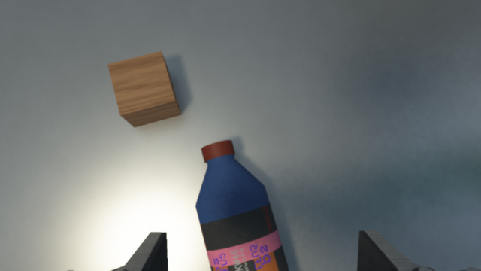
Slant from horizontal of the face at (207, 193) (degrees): 51
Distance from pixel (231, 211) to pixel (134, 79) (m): 0.146
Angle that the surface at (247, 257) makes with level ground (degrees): 1
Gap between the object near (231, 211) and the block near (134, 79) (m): 0.047
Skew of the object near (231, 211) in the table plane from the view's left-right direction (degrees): 74
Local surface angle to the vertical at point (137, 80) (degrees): 90
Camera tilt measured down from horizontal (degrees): 78
